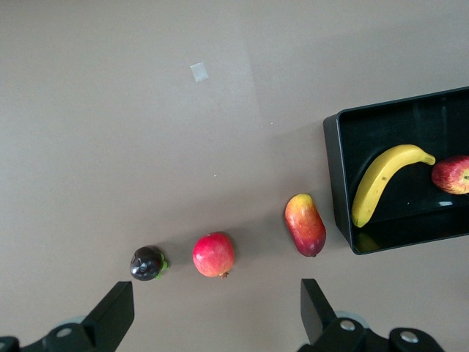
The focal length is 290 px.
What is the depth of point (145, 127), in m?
0.53
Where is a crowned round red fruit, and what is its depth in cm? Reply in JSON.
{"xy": [213, 254], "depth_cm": 50.4}
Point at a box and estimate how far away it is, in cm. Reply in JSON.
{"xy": [333, 176], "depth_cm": 52.4}
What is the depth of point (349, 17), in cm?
49.9
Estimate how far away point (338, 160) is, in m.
0.47
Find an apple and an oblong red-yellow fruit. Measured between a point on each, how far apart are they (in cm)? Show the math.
Apple: at (453, 174), depth ≈ 49.6 cm
Oblong red-yellow fruit: at (304, 224), depth ≈ 51.2 cm
Gap in the image plane ≈ 27.5 cm
Depth gap = 51.2 - 49.6 = 1.6 cm
Distance = √(gap in the image plane² + depth gap²) = √(27.5² + 1.6²) = 27.5 cm
